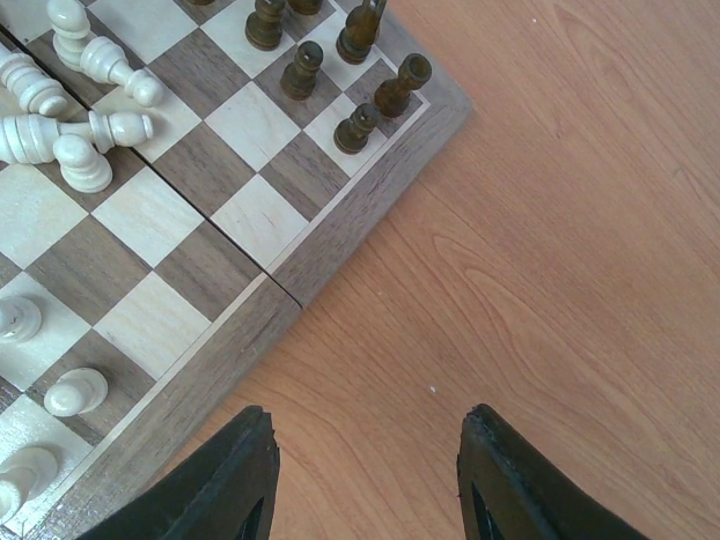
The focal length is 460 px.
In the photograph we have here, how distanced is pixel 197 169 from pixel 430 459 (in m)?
0.178

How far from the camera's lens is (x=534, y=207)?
0.277 m

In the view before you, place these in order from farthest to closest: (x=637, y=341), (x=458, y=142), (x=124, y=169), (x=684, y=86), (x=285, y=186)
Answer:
(x=684, y=86), (x=637, y=341), (x=458, y=142), (x=285, y=186), (x=124, y=169)

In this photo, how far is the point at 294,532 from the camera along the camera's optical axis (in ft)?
0.671

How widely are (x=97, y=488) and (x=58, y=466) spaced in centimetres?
1.5

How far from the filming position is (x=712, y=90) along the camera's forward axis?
355 mm

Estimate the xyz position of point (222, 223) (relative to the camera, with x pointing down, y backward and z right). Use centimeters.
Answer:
(-1.9, -18.6, -5.6)

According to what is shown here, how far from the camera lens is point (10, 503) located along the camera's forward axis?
0.417 feet

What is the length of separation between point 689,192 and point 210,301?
345mm

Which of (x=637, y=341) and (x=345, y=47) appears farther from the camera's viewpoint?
(x=637, y=341)

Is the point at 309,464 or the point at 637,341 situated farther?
the point at 637,341

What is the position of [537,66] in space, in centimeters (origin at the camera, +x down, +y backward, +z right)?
(-13.3, -29.3, 11.6)

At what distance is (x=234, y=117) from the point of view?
19.4 cm

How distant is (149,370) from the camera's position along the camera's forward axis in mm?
170

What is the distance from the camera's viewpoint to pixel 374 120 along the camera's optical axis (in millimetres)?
189

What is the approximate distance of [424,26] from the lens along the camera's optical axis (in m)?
0.266

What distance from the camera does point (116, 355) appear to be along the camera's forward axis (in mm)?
167

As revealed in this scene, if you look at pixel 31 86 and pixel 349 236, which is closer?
pixel 31 86

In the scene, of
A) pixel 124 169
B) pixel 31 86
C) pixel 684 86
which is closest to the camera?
pixel 31 86

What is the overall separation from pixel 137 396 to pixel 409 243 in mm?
146

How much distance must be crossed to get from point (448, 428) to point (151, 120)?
0.662ft

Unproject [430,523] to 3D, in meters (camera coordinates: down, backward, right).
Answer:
(0.128, -0.227, 0.035)

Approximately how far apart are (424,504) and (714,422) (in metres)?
0.226
